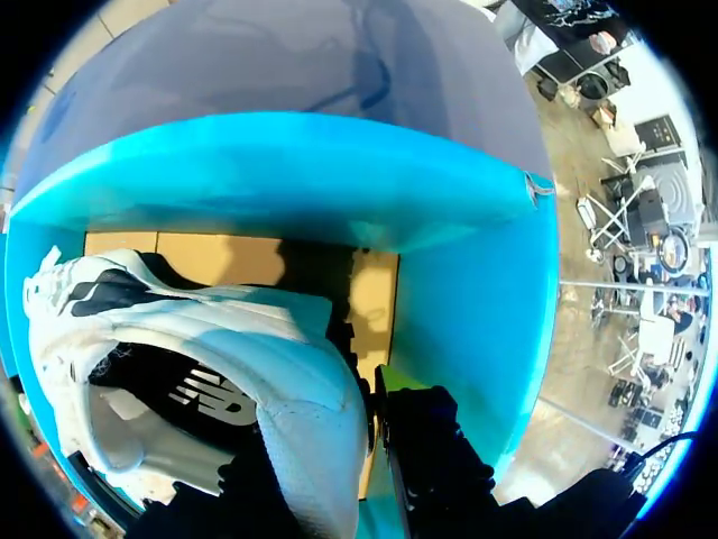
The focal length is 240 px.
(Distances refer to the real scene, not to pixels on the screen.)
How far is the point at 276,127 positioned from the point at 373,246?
126mm

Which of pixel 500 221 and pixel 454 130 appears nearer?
pixel 500 221

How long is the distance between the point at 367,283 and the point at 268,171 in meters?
0.132

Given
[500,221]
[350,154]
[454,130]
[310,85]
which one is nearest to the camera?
[350,154]

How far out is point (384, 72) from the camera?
188mm

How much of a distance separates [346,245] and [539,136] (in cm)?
33.3

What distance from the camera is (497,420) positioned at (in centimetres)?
6.0

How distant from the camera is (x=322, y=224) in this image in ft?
0.372

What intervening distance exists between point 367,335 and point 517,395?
0.437ft

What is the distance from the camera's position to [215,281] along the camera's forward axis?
0.529 feet

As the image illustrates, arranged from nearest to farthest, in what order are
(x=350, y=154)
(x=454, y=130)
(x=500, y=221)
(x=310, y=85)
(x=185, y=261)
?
(x=350, y=154), (x=500, y=221), (x=185, y=261), (x=310, y=85), (x=454, y=130)

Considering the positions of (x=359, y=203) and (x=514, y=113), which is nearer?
(x=359, y=203)

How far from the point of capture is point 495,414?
0.062m

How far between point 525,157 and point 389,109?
7.24 inches

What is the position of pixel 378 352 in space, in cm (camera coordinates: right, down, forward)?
(1.7, 6.1, 18.2)

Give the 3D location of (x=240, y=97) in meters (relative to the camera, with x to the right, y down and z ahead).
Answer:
(-0.117, -0.178, 0.166)

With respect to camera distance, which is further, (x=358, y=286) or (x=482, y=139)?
(x=482, y=139)

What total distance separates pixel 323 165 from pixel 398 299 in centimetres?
13.7

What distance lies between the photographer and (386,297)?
0.597 feet

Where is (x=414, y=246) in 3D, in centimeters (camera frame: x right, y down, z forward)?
(3.6, -1.8, 14.4)

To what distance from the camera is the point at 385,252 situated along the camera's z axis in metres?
0.181

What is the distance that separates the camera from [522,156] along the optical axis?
0.709 ft

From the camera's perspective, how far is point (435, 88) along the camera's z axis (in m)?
0.197
